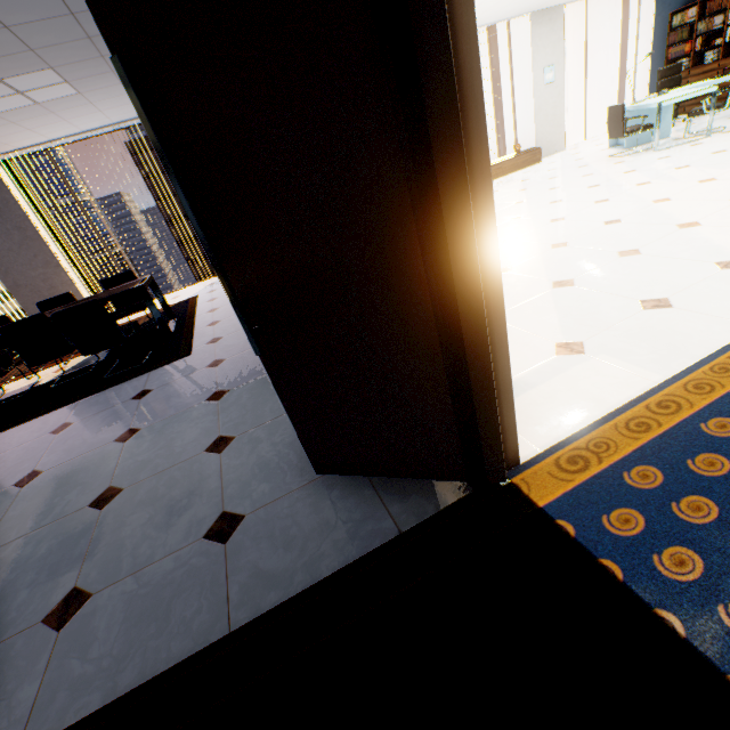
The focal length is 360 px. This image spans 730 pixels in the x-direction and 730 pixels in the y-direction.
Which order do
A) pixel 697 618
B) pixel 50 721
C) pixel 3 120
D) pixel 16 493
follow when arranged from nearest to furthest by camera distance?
pixel 697 618 → pixel 50 721 → pixel 16 493 → pixel 3 120

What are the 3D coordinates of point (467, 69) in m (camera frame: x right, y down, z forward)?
(0.26, -0.77, 0.95)

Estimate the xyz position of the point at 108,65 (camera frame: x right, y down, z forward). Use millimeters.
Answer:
(-2894, -3384, 4125)

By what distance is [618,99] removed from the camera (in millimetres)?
66188

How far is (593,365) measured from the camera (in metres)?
2.10

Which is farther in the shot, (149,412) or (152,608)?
(149,412)

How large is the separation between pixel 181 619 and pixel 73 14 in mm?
4549

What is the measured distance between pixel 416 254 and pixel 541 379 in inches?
53.9

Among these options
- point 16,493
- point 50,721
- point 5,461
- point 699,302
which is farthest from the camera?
point 5,461

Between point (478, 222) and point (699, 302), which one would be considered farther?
point (699, 302)

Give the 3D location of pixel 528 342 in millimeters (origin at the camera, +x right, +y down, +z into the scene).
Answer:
(1115, -152, 2486)

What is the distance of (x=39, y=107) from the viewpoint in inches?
183

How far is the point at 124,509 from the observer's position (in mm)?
2180

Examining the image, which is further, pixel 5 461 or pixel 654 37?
pixel 654 37

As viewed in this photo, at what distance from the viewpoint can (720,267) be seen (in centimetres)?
262

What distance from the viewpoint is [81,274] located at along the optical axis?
23.9ft

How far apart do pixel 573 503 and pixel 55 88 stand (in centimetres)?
646

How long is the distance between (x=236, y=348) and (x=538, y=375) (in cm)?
303

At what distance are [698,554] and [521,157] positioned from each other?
992cm

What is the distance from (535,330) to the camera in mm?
2598

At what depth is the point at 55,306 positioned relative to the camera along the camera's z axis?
5.42m

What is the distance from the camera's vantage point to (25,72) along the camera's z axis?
12.1 ft

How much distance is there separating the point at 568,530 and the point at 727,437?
0.80 m
